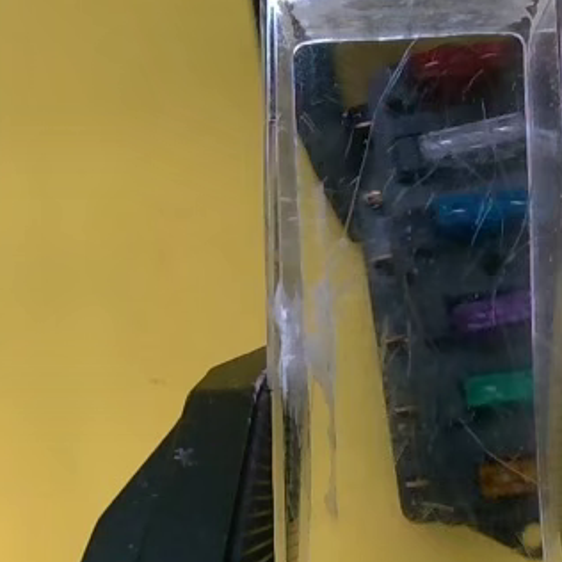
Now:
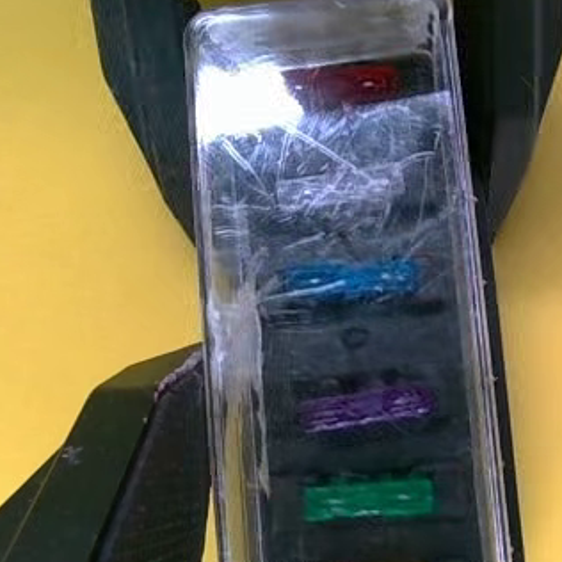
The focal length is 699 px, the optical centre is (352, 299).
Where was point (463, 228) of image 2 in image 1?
out of view
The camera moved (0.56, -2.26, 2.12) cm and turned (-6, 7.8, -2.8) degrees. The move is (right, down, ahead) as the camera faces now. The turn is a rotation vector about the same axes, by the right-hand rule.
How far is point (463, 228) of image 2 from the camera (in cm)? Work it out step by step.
Match in image 1: out of view, so can't triangulate
Depth by eye ≈ 10.2 cm
